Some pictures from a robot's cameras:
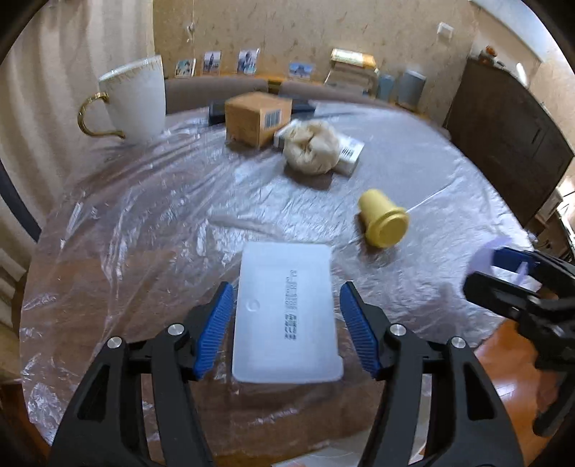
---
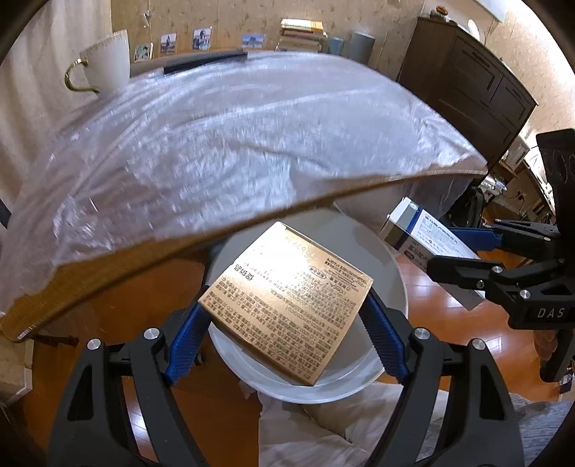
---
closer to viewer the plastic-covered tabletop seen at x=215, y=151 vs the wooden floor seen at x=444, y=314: The plastic-covered tabletop.
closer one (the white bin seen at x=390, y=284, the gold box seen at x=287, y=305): The gold box.
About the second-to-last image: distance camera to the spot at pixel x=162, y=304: 123 millimeters.
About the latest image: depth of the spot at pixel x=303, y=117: 201 millimeters.
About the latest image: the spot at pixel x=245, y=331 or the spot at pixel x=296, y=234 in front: The spot at pixel x=245, y=331.
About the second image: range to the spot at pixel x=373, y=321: 89 millimeters.
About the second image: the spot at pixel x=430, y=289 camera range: 1058 millimeters.
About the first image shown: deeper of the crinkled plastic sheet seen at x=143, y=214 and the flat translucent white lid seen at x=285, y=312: The crinkled plastic sheet.
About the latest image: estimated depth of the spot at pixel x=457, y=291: 115 millimeters.
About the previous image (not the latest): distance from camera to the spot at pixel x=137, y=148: 229 millimeters.
